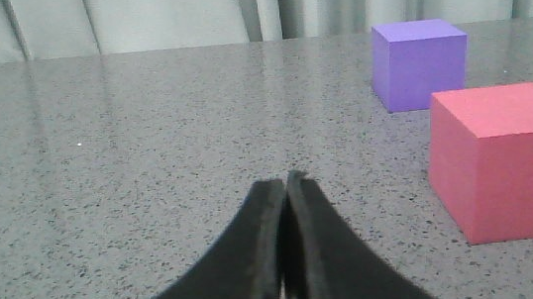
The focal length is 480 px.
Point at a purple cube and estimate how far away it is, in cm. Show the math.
Position in the image: (417, 55)
Edge pixels: (372, 66), (464, 64)
Span in the image = √((464 - 372)² + (66 - 64)²) = 92 px
Actual span ≈ 7.7 cm
Depth = focal length · actual span / span in the image = 480 · 7.7 / 92 = 40.2 cm
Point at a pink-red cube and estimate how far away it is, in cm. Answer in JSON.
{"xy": [514, 150], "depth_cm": 22.2}
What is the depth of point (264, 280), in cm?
7.4
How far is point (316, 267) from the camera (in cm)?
7.7
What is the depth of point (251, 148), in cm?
35.7
